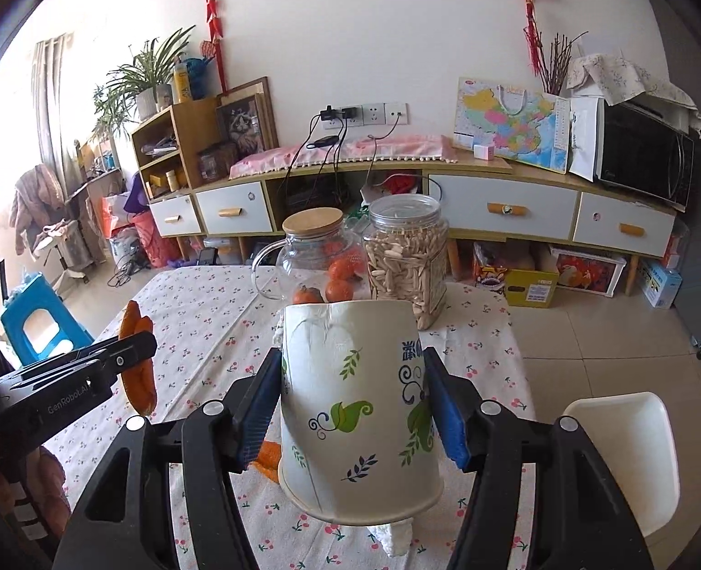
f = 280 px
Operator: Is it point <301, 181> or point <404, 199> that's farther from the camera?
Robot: point <301, 181>
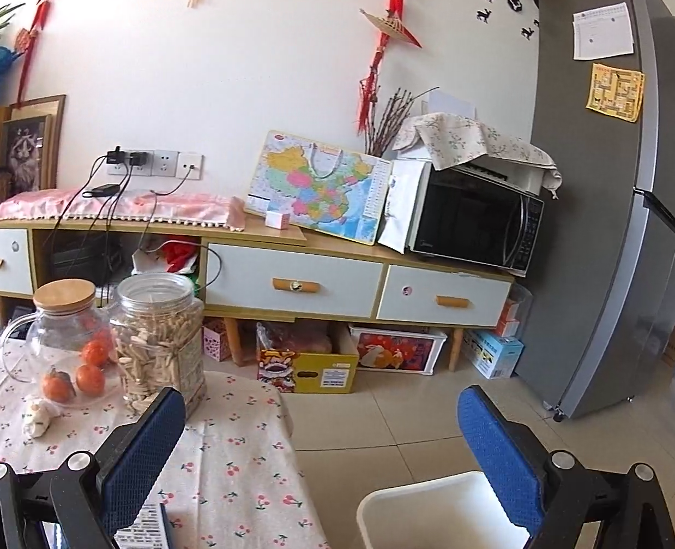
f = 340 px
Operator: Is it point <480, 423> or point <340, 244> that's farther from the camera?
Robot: point <340, 244>
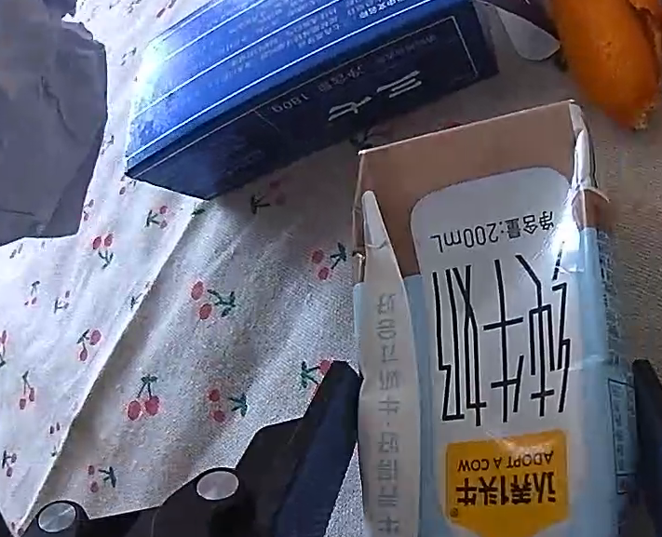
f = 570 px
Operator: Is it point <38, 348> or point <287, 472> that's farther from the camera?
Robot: point <38, 348>
